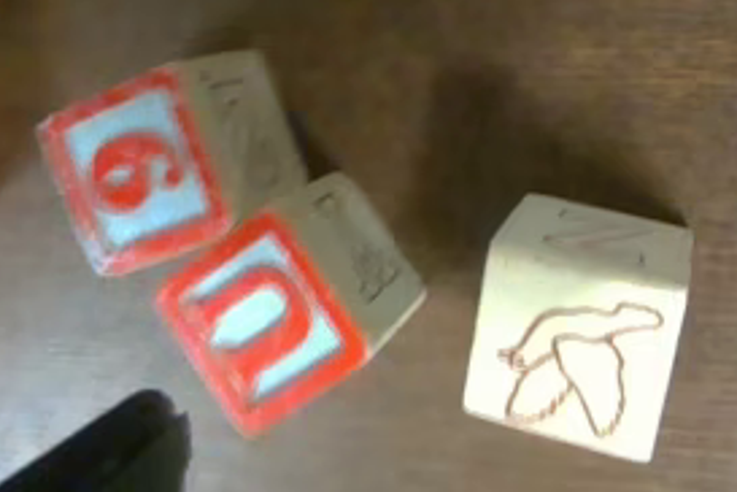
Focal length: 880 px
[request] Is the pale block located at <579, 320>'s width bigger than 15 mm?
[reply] yes
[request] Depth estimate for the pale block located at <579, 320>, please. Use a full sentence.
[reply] The depth at the pale block located at <579, 320> is 133 mm.
